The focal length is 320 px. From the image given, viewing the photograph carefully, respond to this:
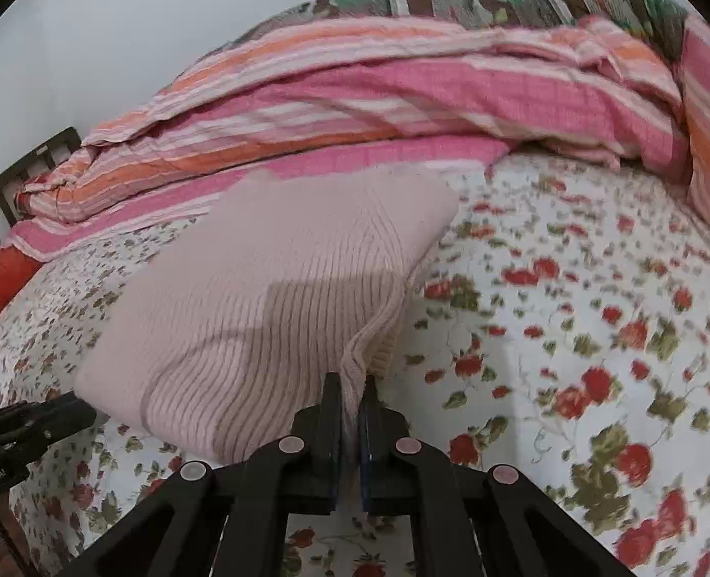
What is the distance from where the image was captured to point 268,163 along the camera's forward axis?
0.411 metres

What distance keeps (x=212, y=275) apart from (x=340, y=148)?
27.7 cm

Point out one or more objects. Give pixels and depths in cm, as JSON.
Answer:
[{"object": "sweater", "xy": [267, 304], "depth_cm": 15.1}]

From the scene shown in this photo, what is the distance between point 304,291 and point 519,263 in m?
0.137

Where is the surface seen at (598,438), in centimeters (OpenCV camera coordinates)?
(10.0, 5.9, 8.9)

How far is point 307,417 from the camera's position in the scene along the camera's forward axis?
0.089 metres

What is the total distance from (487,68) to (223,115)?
1.168ft

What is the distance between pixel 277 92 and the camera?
0.348 meters

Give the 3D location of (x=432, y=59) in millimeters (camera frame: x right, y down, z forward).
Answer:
(93, -276, 297)

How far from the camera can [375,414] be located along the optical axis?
0.296 ft

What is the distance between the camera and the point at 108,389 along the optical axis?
125 mm

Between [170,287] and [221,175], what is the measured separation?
1.066ft

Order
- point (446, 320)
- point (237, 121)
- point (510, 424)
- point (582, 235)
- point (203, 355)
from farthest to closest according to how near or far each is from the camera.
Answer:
point (237, 121), point (582, 235), point (446, 320), point (203, 355), point (510, 424)

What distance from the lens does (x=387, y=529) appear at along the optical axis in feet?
0.284

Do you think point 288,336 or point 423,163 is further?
point 423,163

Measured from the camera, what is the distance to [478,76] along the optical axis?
0.287m

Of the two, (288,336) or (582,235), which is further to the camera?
(582,235)

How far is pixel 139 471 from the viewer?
11.6 centimetres
